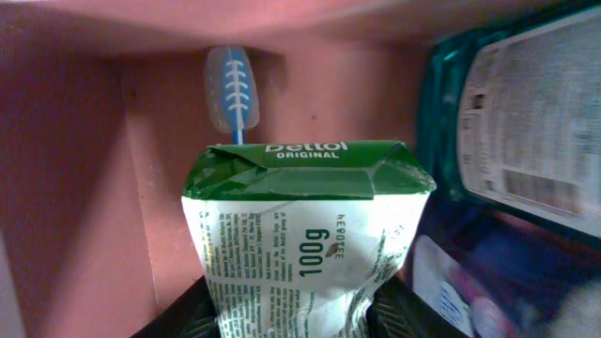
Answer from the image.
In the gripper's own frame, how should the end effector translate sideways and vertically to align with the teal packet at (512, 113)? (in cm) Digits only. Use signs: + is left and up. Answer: [-6.8, 4.6]
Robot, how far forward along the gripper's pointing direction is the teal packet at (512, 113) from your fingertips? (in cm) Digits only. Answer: 2.4
